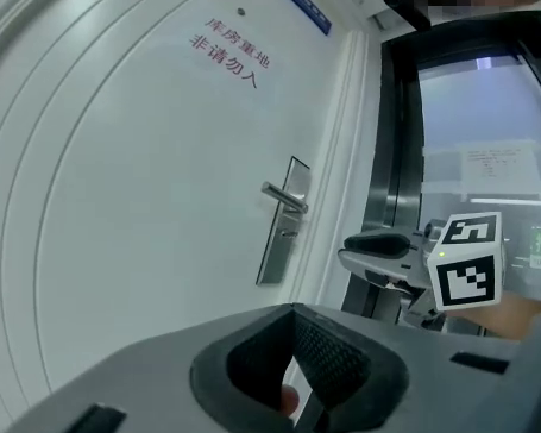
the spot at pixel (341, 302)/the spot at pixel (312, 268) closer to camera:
the spot at pixel (312, 268)
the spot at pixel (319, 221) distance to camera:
0.471 m
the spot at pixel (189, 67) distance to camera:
0.287 m
